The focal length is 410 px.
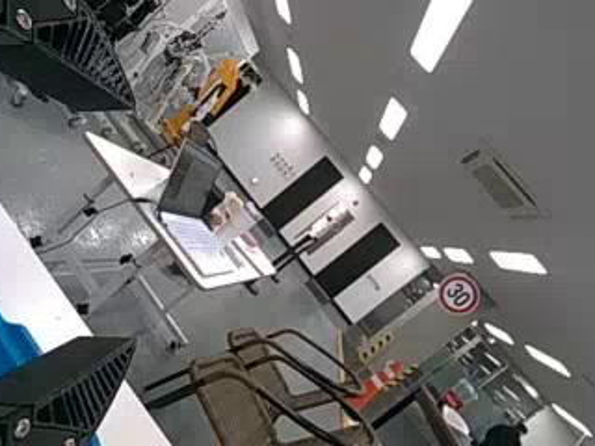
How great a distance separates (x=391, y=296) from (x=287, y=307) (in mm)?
4487

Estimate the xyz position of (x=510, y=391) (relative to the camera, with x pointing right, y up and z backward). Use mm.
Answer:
(5115, -4054, -9846)

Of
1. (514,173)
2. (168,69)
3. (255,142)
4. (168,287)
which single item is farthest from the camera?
(255,142)

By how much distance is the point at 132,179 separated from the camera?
3.987 feet

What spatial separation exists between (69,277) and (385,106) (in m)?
4.401

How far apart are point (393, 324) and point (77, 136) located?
671.3cm

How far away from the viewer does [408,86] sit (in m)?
4.338

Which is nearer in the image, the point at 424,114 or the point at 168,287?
the point at 168,287

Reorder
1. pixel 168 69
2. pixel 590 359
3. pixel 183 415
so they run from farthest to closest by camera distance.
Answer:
pixel 590 359 → pixel 168 69 → pixel 183 415

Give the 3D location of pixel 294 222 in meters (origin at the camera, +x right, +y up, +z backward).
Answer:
(-0.068, 0.022, -8.766)

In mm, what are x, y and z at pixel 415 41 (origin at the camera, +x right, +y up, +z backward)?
(988, 1524, -3401)

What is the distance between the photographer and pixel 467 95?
138.48 inches

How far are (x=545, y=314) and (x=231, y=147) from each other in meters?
6.155

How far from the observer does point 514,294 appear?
246.39 inches

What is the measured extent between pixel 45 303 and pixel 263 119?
8.156 metres

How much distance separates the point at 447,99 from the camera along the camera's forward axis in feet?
12.695

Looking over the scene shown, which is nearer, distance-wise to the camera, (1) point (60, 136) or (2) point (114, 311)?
(2) point (114, 311)

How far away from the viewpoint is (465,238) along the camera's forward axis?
6327 mm

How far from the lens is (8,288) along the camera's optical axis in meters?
0.403

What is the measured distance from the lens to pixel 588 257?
3.721m

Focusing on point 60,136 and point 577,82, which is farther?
point 60,136

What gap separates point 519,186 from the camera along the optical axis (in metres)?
3.801

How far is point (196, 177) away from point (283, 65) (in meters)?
6.965
